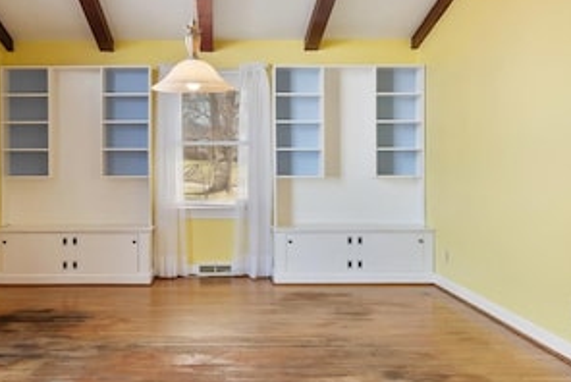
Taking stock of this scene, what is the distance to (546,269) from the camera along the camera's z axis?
3885 mm

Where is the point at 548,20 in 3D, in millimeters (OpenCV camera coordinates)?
(1686, -1121, 3712)

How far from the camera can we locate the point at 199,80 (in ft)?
10.5

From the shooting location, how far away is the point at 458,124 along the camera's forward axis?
515 cm

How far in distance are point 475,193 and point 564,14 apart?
1.74 metres

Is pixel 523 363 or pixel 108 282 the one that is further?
pixel 108 282

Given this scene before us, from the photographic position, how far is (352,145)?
5.96 meters

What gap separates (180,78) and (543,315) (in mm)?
2866

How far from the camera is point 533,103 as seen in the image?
156 inches

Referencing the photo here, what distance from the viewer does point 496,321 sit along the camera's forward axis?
450 cm

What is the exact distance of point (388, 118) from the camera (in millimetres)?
5957

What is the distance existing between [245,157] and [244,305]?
1.67m

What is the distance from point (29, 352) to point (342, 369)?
6.61ft

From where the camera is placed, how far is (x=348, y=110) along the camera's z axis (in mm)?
5929

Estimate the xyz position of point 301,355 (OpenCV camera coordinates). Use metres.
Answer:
(0.08, 1.04, 3.59)

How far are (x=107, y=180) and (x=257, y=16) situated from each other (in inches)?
91.6

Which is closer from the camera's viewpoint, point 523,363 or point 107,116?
point 523,363

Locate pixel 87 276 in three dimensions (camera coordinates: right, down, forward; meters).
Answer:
(-2.00, 0.85, 5.35)

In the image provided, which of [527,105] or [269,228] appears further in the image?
[269,228]

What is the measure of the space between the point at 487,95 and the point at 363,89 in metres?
1.58

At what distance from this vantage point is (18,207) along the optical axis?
5557mm
